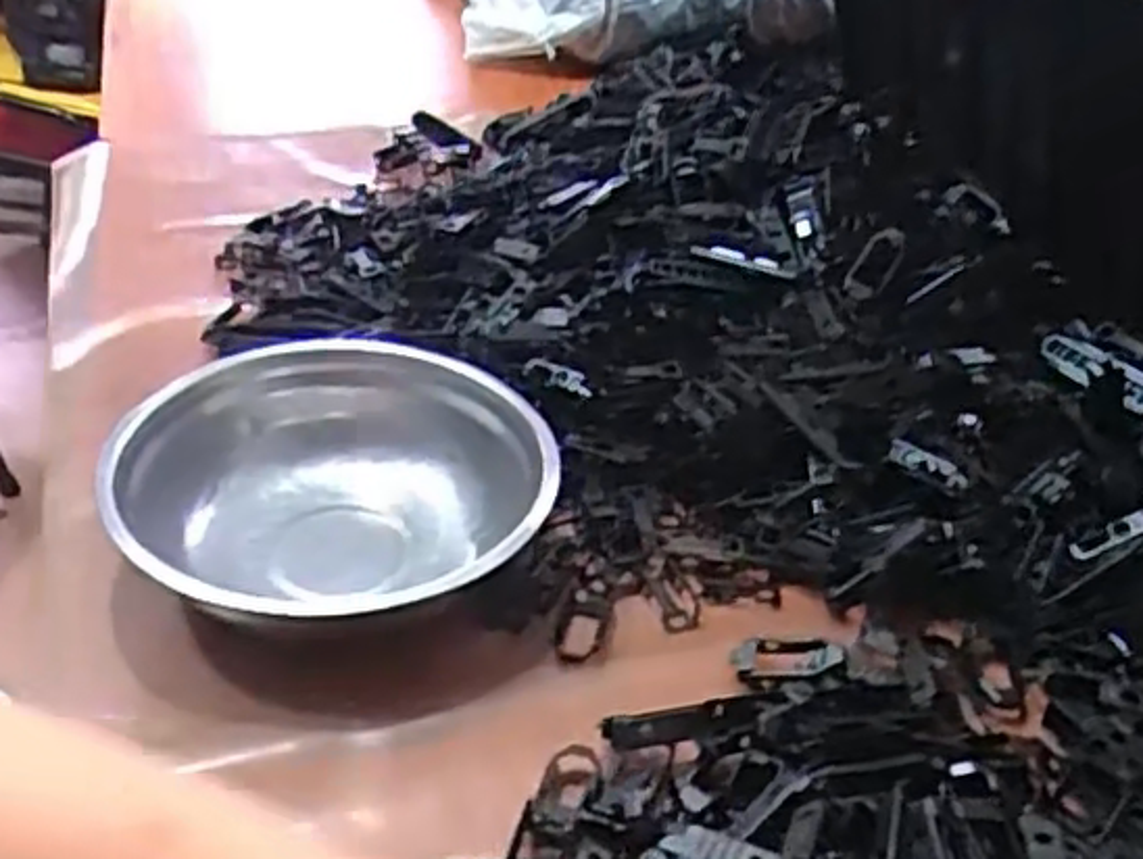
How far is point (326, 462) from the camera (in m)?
0.56
